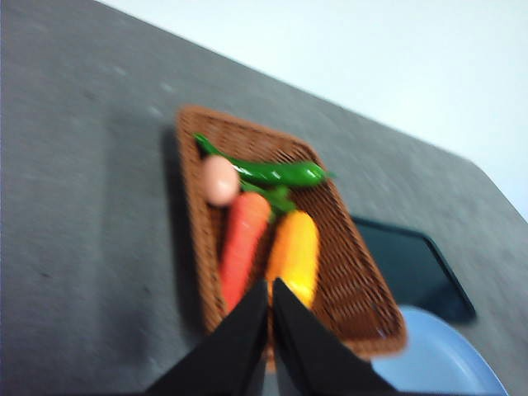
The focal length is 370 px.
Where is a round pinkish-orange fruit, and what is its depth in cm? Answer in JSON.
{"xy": [219, 180], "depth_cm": 38.6}
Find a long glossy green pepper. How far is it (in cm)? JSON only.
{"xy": [272, 171], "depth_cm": 45.5}
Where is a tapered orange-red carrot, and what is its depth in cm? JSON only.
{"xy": [242, 244], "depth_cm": 34.7}
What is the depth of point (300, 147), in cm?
50.3
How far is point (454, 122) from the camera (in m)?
0.997
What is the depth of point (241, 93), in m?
0.665
